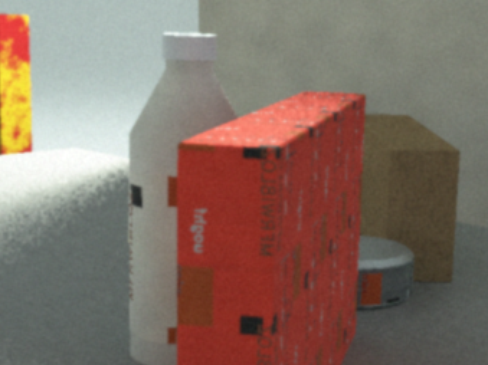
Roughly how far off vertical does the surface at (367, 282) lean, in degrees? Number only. 0
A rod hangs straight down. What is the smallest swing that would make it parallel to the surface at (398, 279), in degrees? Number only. 0
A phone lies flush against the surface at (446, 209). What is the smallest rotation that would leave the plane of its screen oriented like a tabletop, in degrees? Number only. 90
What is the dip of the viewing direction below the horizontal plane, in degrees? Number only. 10
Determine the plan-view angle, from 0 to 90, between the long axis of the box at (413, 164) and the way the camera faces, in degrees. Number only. 0
